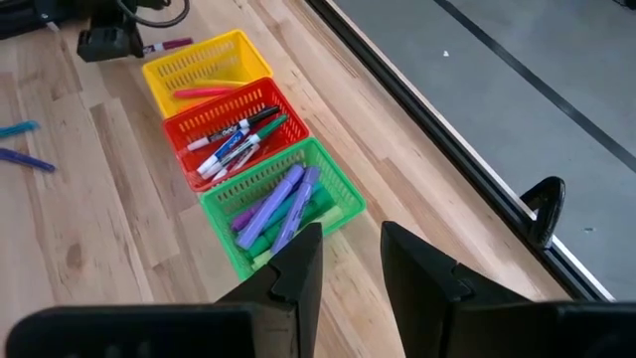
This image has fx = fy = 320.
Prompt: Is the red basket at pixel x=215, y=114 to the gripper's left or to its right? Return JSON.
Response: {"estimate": "left"}

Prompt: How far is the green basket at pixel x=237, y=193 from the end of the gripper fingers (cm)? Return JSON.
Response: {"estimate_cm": 29.2}

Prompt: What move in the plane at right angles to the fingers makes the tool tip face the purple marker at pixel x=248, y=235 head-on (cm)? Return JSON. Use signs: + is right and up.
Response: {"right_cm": -9.3, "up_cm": -12.7}

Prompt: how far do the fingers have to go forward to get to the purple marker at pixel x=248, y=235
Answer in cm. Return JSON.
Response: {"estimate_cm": 21.4}

